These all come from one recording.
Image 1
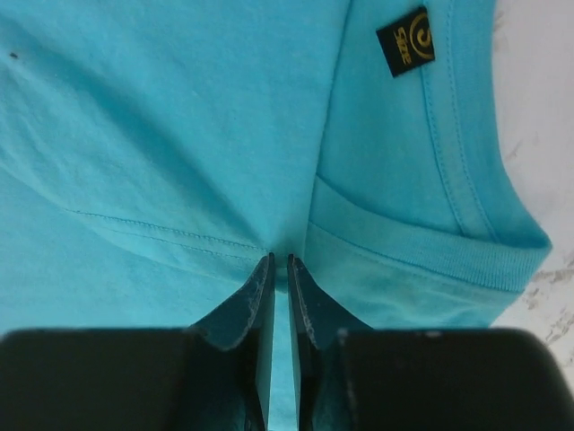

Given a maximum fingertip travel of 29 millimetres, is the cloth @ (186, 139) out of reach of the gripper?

yes

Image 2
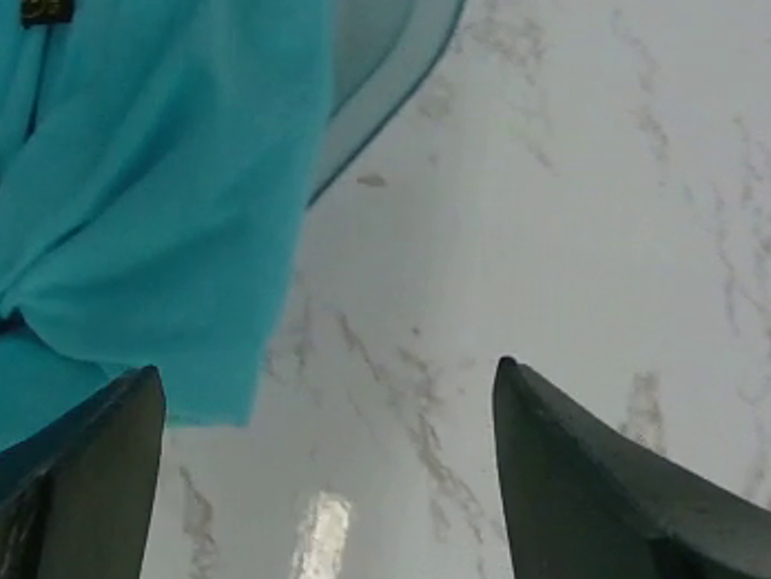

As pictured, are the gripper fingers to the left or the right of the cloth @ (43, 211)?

right

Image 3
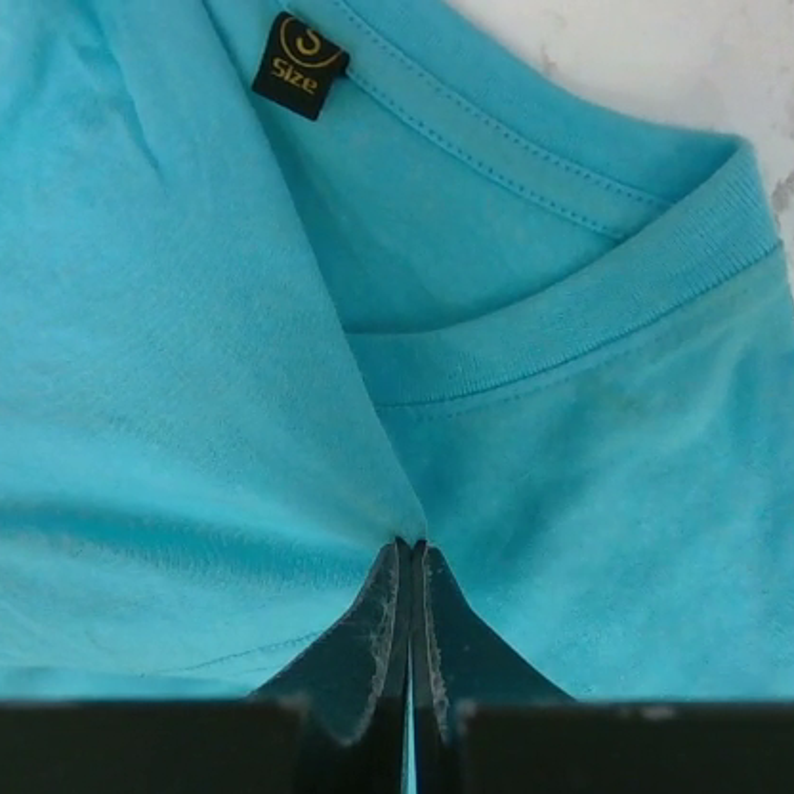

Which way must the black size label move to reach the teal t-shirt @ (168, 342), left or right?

left

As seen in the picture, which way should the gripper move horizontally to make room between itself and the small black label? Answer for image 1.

left

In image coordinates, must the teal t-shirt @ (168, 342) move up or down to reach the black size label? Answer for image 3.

up

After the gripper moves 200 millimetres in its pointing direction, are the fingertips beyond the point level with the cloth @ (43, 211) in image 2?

yes

